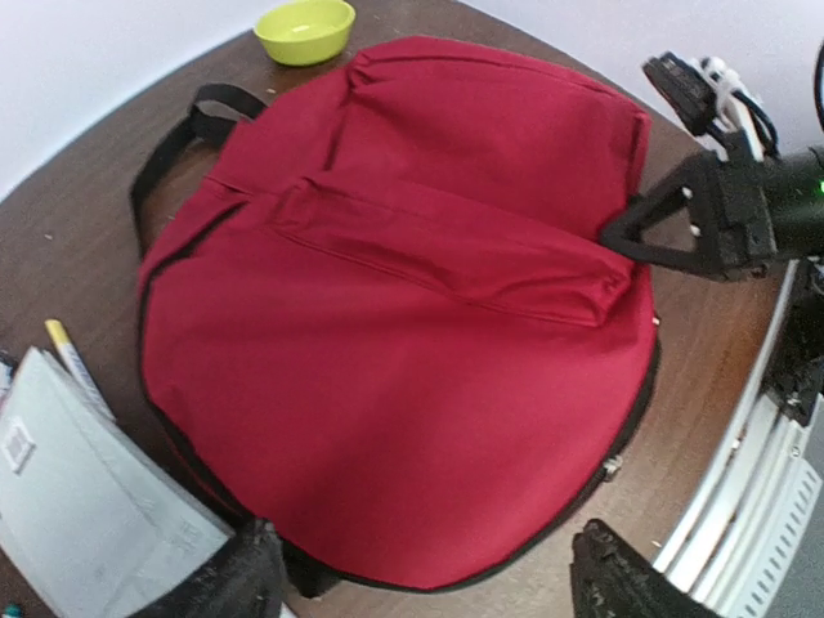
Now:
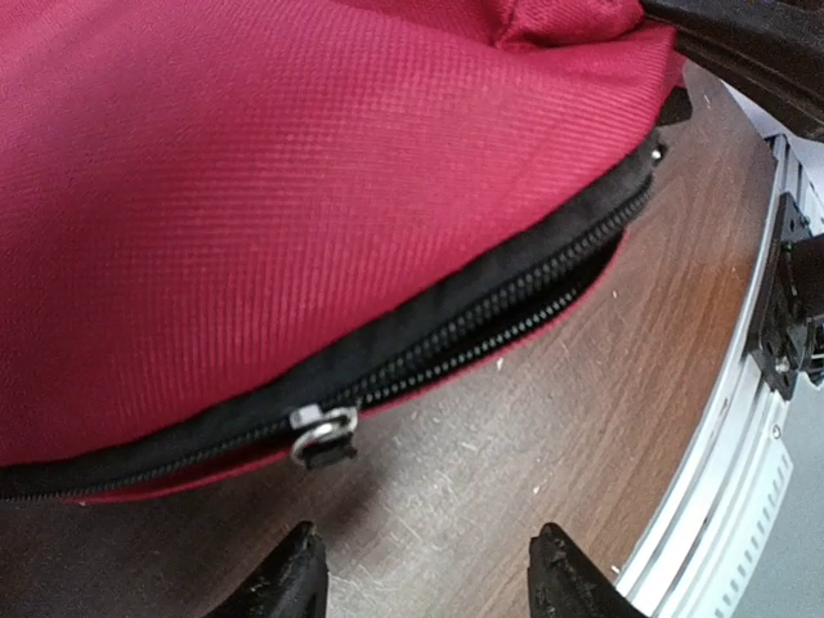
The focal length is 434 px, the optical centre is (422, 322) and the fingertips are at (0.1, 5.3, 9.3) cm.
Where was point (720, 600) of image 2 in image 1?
[755, 586]
